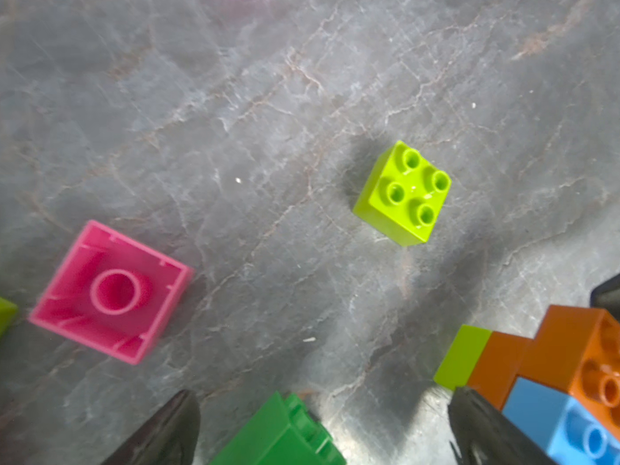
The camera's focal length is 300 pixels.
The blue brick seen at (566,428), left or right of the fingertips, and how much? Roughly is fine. Right 8 centimeters.
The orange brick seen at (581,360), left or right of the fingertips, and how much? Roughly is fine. Right 9 centimeters.
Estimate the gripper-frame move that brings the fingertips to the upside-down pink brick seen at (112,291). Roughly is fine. You'd move 7 centimeters to the left, 3 centimeters up and 2 centimeters forward.
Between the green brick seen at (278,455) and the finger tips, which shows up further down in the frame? In the frame, the green brick seen at (278,455) appears further down.
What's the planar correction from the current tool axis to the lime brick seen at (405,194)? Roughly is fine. The alignment correction needed for the lime brick seen at (405,194) in gripper coordinates is 3 centimeters to the right and 5 centimeters up.
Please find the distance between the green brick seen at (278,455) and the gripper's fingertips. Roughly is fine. About 2 centimeters.
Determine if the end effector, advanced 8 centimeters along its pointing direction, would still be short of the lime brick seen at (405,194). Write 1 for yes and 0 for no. 0
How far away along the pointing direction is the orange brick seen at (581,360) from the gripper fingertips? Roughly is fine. About 1 centimeter.
